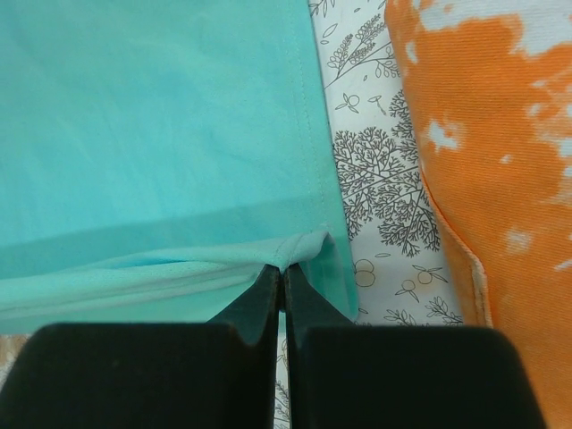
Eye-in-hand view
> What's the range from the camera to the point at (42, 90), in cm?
27.0 centimeters
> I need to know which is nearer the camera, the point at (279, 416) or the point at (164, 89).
The point at (279, 416)
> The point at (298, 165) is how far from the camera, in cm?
19.5 centimeters
